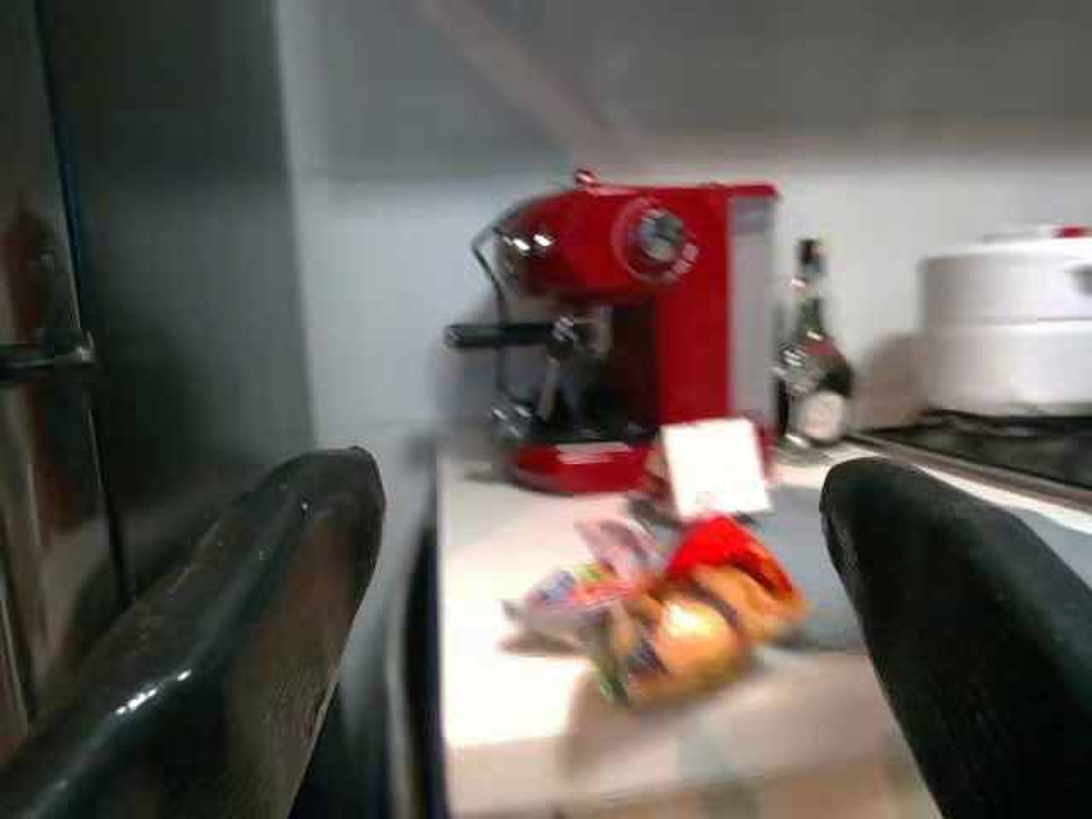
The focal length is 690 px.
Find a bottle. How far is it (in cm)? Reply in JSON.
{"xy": [813, 367], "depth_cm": 74.6}
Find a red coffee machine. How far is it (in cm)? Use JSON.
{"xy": [654, 277], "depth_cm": 60.5}
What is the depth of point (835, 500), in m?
0.096
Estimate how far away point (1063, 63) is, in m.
0.881
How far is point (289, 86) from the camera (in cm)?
75.1
